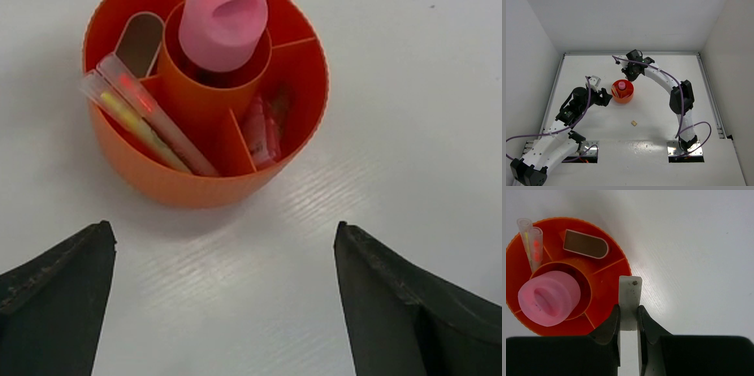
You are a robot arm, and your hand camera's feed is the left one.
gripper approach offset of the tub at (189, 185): 11 cm
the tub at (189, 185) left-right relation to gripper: Left
